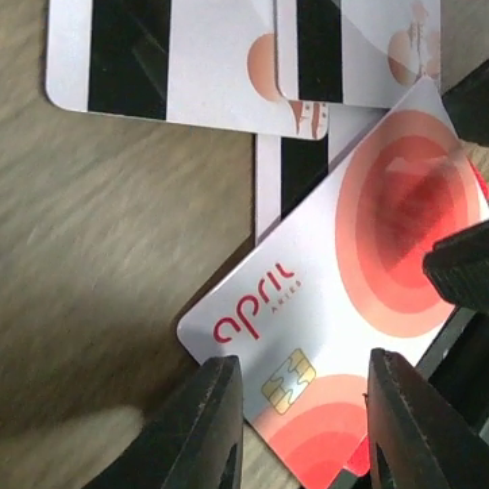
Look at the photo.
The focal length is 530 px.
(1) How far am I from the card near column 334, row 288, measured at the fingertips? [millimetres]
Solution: Measured at the fingertips, my distance to the card near column 334, row 288 is 24 millimetres.
